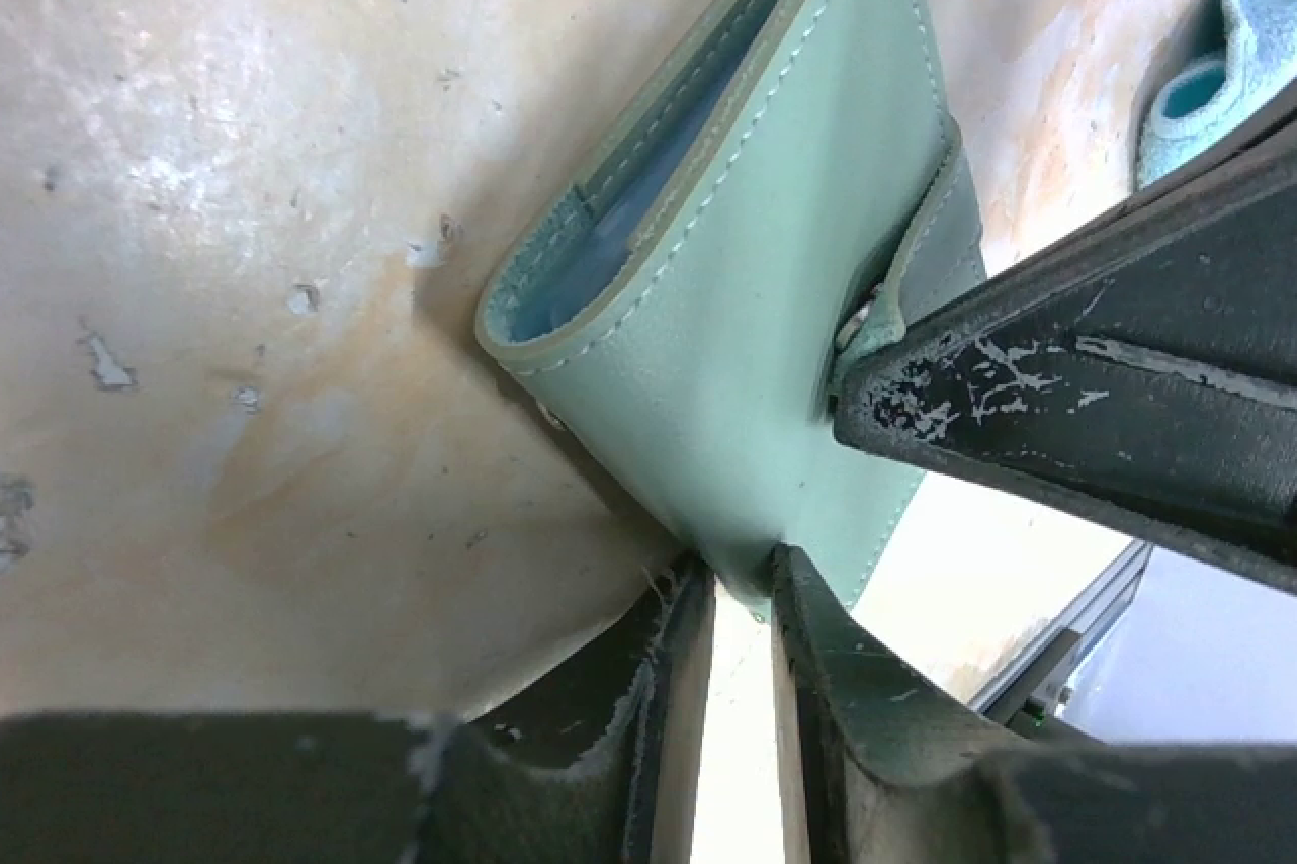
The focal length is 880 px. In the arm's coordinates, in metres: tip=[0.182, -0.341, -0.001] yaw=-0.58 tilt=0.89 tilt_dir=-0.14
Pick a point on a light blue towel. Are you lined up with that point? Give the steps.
Light blue towel: pixel (1283, 25)
Spot straight below the gripper: (728, 564)
Error right in the picture ≈ 0.229 m
Error up in the picture ≈ 0.071 m
Picture right, in the arm's axes = (cos(yaw), sin(yaw)) = (cos(-0.58), sin(-0.58)) = (0.836, -0.548)
Picture up, in the arm's axes = (-sin(yaw), cos(yaw)) = (0.548, 0.836)
Move = error right · picture right + error up · picture up = 0.229 · (0.836, -0.548) + 0.071 · (0.548, 0.836) = (0.230, -0.066) m
Target = tip + move = (0.182, -0.341) + (0.230, -0.066) = (0.412, -0.407) m
Distance to move = √(0.230² + (-0.066)²) = 0.239 m
Lined up (within 0.02 m)? 0.239 ≥ 0.02, so no
